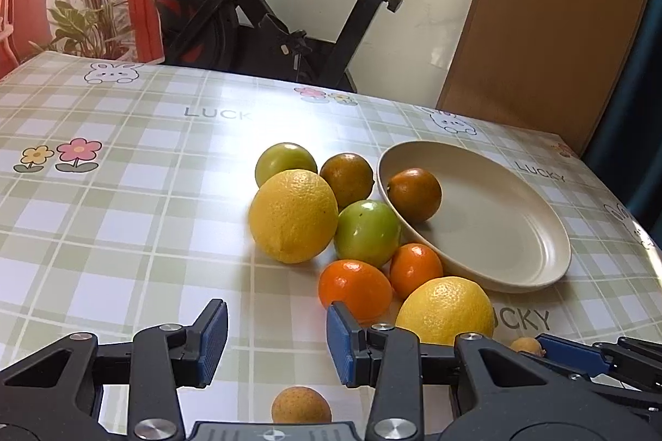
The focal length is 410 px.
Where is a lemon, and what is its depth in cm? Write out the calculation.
Pixel: (293, 210)
Endpoints: (261, 249), (326, 183)
Span in the image = √((326 − 261)² + (249 − 183)²) = 93 px
Real span ≈ 5.6 cm
Distance = focal length × real span ÷ span in the image = 410 × 5.6 ÷ 93 = 24.7 cm
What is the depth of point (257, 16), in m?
1.08
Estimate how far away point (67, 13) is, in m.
0.86
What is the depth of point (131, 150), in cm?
33.5
